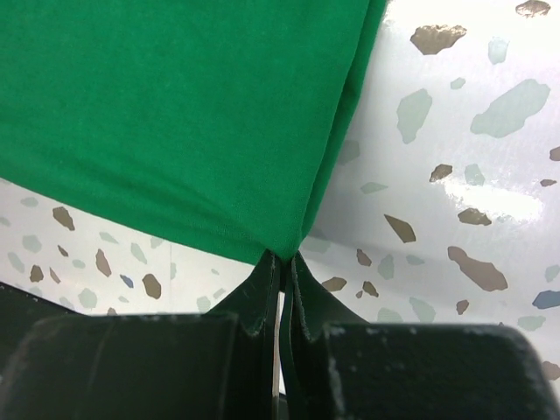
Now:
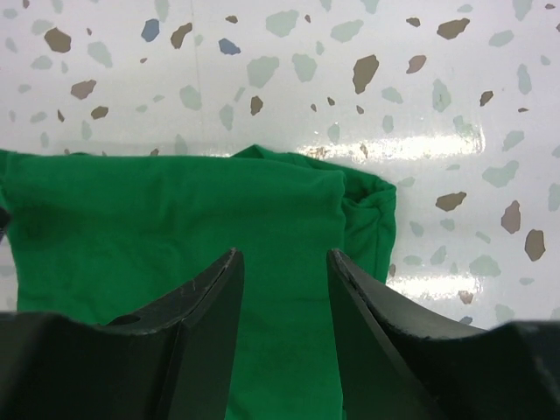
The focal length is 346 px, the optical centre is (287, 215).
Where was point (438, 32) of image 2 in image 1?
out of view
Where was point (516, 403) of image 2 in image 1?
on the gripper
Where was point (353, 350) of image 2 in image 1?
on the gripper
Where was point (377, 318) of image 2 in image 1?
on the gripper
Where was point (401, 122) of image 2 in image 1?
out of view
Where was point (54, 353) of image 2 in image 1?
on the gripper
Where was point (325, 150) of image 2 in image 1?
out of view
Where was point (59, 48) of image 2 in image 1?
out of view
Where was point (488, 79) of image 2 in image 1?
out of view
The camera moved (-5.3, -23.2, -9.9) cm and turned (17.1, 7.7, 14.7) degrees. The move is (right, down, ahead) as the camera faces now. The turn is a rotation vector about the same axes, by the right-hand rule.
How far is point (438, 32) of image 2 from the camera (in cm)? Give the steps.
In image 1: out of view, so can't triangulate
Depth by eye ~ 21.3 cm
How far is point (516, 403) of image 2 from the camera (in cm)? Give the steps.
In image 1: it moves with the camera, so can't triangulate
Depth by eye ~ 3.3 cm
